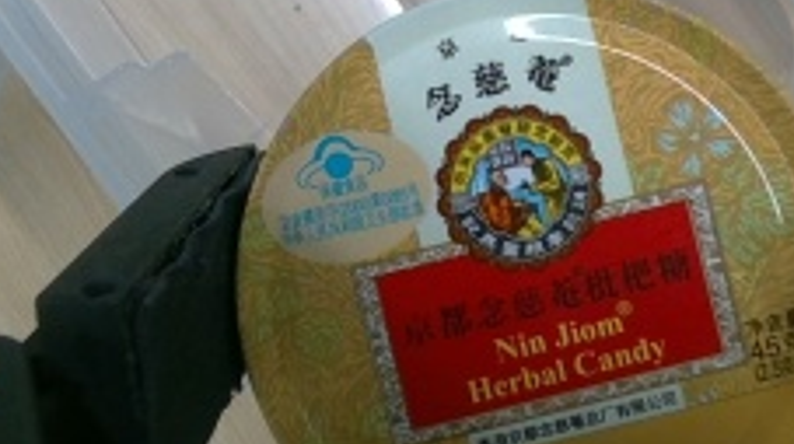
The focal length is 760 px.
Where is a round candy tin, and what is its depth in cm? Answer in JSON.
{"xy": [543, 274], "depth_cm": 8.0}
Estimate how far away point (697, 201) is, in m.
0.081
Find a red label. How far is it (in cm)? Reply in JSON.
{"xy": [508, 337], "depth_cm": 8.0}
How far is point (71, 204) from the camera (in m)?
0.221
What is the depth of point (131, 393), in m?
0.066
